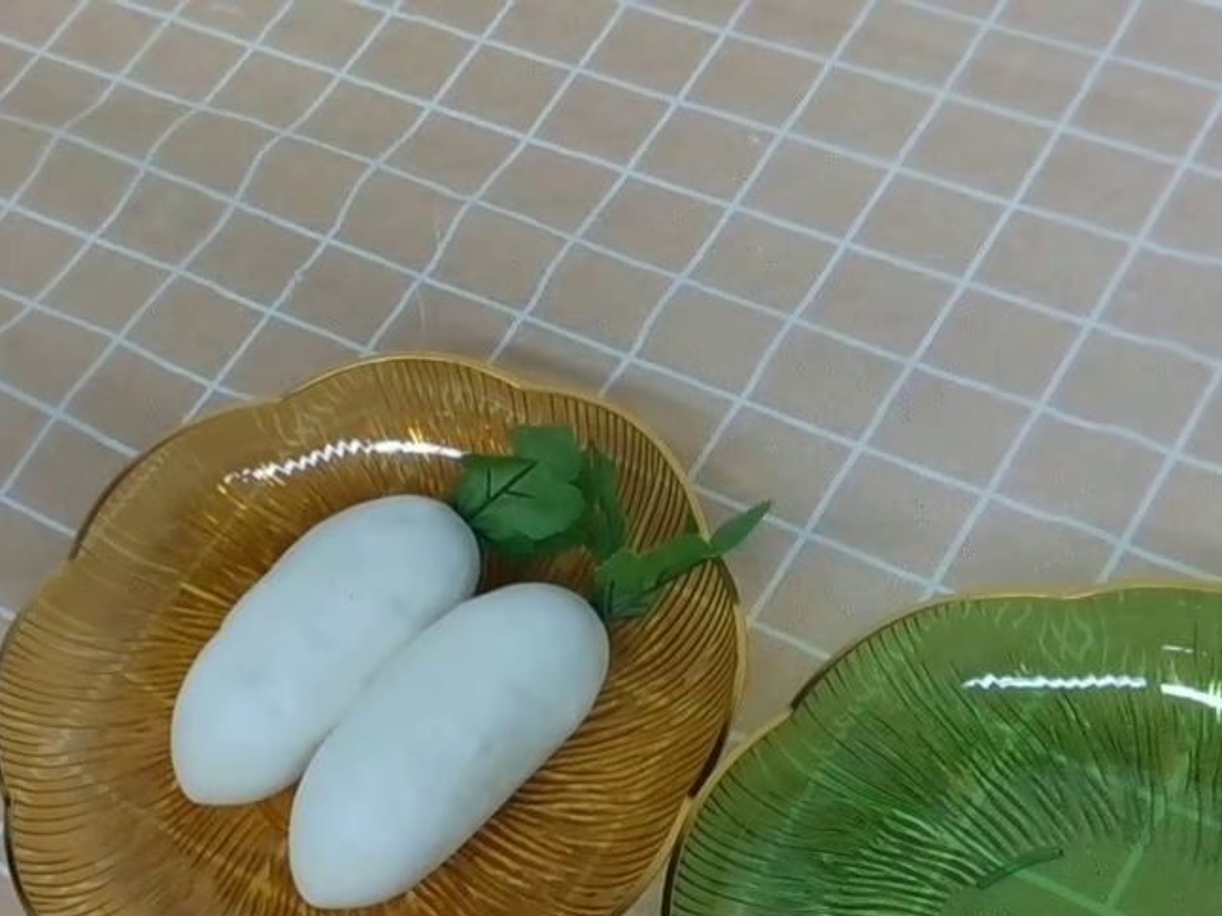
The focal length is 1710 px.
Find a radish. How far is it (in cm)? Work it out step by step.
Pixel: (373, 573)
Edges: (178, 784), (443, 502)
Apparent size = √((443 − 178)² + (784 − 502)²) = 387 px
Real size ≈ 12.2 cm
Depth = focal length × real size ÷ apparent size = 1710 × 12.2 ÷ 387 = 53.9 cm
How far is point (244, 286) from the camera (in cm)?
66.4
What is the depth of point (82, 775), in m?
0.547
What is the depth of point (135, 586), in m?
0.579
